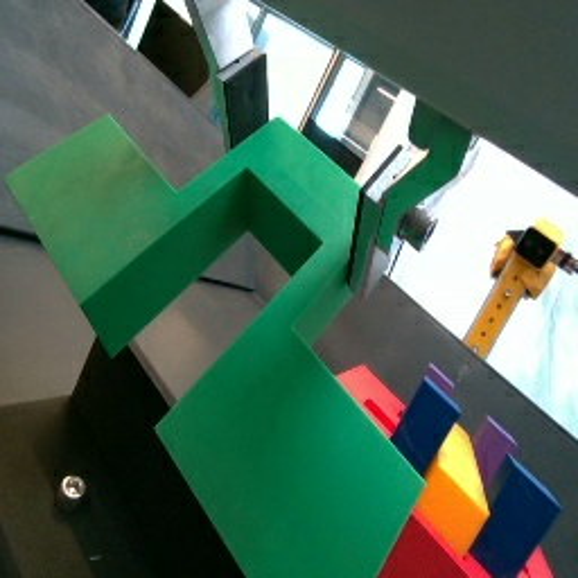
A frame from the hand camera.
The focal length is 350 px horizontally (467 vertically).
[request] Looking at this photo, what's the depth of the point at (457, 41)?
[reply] About 0.086m
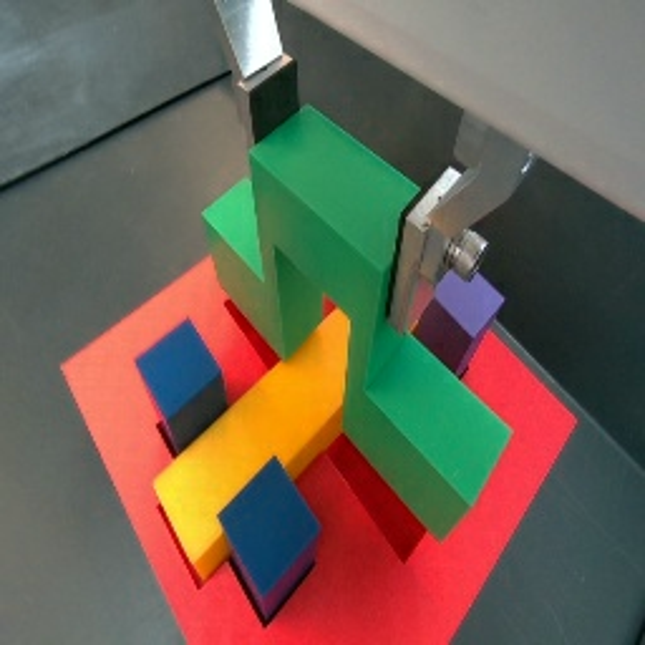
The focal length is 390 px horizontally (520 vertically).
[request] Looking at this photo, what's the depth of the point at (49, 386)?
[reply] About 0.288m
